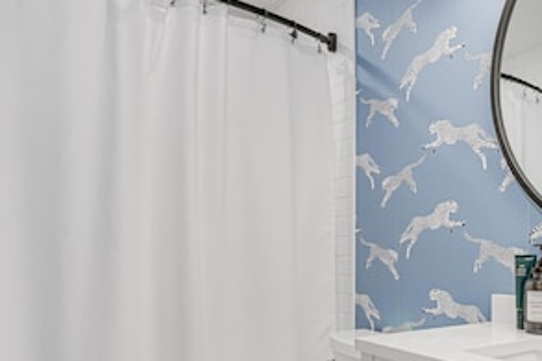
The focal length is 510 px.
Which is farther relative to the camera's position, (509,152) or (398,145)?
(398,145)

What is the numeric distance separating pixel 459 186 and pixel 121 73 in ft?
3.67

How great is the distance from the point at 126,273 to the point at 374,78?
114 centimetres

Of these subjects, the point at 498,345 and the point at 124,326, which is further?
the point at 124,326

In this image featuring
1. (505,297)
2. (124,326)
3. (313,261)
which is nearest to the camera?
(505,297)

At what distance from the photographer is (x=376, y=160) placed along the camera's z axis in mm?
1928

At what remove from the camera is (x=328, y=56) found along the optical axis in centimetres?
216

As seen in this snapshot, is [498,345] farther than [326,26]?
No

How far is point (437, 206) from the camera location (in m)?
1.61

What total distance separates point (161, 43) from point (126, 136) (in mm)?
340

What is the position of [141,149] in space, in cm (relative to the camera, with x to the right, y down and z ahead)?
(-40, -9, 173)

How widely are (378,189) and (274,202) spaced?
394 mm

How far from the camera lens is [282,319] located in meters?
1.84

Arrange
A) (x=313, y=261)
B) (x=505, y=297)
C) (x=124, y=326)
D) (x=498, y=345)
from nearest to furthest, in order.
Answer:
1. (x=498, y=345)
2. (x=505, y=297)
3. (x=124, y=326)
4. (x=313, y=261)

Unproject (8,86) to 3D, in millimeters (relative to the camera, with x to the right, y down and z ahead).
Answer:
(-729, -248, 1619)

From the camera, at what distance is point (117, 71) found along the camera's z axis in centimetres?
174

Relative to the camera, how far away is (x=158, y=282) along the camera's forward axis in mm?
1693

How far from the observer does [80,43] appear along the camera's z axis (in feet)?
5.62

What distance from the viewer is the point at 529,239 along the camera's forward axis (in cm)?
129

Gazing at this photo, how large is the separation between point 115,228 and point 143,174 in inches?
7.7

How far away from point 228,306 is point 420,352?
3.04 feet

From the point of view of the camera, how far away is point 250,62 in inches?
77.2

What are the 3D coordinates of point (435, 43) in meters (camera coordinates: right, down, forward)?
(0.55, -0.44, 1.69)
